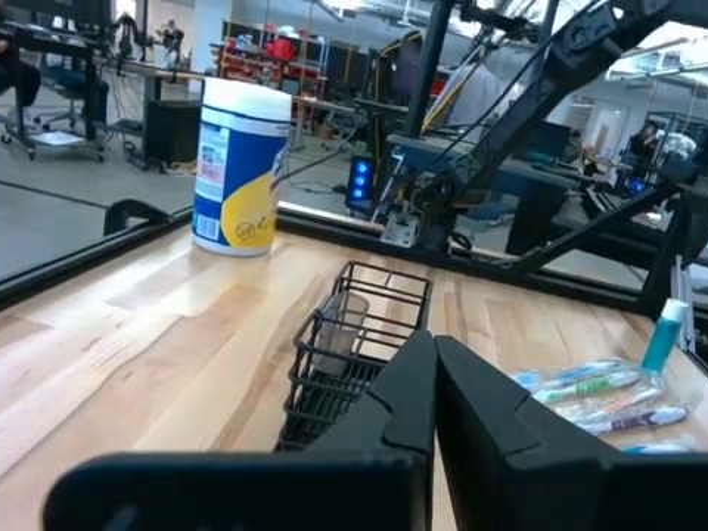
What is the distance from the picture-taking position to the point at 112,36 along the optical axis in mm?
3810

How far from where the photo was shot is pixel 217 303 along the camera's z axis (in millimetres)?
518

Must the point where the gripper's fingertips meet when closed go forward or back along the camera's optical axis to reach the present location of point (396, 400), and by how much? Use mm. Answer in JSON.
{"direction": "back", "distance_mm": 37}

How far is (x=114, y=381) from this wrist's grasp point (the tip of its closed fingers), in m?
0.340

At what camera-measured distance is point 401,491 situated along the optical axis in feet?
0.115

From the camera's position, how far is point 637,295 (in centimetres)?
77.8

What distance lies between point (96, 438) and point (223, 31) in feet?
14.973

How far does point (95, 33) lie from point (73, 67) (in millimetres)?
310

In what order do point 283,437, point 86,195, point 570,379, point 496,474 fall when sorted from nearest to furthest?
1. point 496,474
2. point 283,437
3. point 570,379
4. point 86,195

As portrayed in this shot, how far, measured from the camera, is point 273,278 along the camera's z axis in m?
0.607

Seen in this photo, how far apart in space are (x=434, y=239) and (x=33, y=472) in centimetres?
58.5

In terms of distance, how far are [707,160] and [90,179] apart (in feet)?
12.602

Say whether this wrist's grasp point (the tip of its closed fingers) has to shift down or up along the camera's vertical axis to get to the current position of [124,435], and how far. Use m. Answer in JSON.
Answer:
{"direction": "down", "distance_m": 0.094}

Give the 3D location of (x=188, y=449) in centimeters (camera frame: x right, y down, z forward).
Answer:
(-11.1, 12.3, 32.7)

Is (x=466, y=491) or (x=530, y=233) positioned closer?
(x=466, y=491)

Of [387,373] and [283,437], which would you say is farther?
[283,437]

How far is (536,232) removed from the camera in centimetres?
115.6

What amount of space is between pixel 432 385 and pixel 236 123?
57.7 centimetres

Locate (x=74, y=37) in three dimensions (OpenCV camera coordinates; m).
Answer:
(-2.084, -1.707, 3.725)

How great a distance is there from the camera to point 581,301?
744 millimetres

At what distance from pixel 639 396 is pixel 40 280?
2.035 feet

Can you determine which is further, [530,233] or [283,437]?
[530,233]

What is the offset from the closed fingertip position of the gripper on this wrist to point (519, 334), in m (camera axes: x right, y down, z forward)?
(0.192, 0.067, 0.480)

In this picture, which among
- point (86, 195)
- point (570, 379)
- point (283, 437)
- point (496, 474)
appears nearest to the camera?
point (496, 474)

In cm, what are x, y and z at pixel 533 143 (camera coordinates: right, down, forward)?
(54.8, -37.1, 142.1)

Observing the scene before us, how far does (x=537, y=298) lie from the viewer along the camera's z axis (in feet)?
2.361

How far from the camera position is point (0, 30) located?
3.464 m
